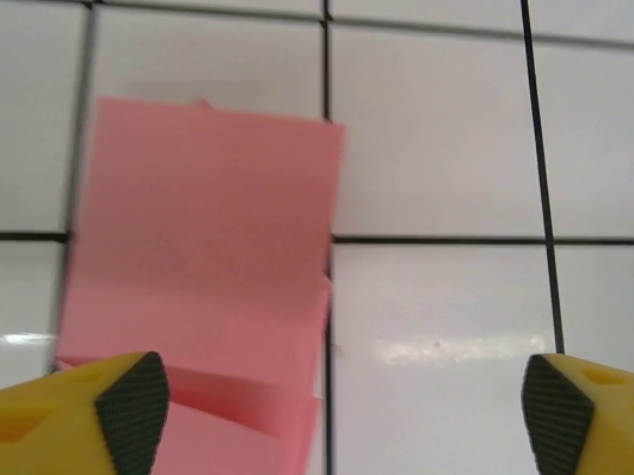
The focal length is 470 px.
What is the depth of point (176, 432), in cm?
17.0
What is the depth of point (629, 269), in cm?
21.3
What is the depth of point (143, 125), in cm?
19.1
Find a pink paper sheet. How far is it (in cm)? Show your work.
Location: (201, 247)
Opposite edges: (183, 406), (224, 111)
Apparent span = sqrt((224 - 183)^2 + (406 - 111)^2) = 298 px
True span ≈ 11.6 cm
Depth = focal length * true span / apparent span = 470 * 11.6 / 298 = 18.3 cm
